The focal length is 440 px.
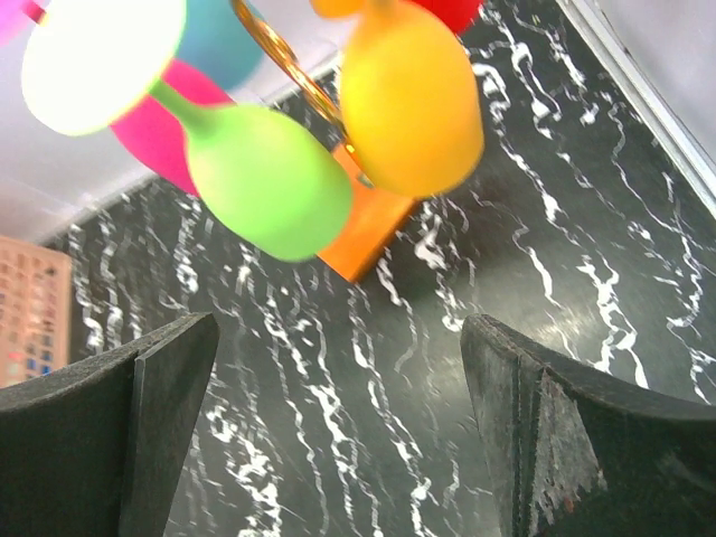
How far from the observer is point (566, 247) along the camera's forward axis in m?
0.412

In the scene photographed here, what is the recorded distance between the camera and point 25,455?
0.209 ft

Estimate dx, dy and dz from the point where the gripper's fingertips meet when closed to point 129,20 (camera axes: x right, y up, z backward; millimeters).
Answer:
(-77, 110, -12)

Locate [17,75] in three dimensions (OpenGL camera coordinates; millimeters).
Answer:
(-386, 223, -492)

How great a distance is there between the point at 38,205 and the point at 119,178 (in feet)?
0.446

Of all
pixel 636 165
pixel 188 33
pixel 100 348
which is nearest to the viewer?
pixel 188 33

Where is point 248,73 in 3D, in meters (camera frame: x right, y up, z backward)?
(-0.094, 0.170, -0.373)

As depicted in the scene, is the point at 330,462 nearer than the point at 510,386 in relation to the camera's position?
No

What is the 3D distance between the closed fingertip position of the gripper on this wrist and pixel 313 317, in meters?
0.344

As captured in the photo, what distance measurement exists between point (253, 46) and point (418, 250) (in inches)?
9.63

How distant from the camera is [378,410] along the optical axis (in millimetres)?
438

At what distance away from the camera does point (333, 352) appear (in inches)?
18.54

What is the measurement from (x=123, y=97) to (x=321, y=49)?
0.485 metres

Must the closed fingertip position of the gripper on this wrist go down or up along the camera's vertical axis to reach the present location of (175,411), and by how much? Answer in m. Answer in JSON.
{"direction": "down", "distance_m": 0.021}

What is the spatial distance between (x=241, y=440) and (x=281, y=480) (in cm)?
6.5

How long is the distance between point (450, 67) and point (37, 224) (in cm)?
73.4

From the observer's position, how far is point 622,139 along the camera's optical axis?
418 millimetres

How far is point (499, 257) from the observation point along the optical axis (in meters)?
0.432

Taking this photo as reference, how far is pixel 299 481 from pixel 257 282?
226mm

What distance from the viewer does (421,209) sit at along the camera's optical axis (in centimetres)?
47.5

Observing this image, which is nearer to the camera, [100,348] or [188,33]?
[188,33]

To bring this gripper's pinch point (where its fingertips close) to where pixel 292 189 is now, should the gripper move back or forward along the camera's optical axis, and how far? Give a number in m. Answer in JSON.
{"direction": "forward", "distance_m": 0.097}

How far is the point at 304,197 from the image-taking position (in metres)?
0.256

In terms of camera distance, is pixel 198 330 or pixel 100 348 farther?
pixel 100 348

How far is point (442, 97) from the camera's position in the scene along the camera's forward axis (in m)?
0.220

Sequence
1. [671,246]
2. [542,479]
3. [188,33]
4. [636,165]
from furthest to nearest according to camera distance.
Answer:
1. [636,165]
2. [671,246]
3. [188,33]
4. [542,479]

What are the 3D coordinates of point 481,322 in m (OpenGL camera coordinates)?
(0.037, -0.015, -0.133)
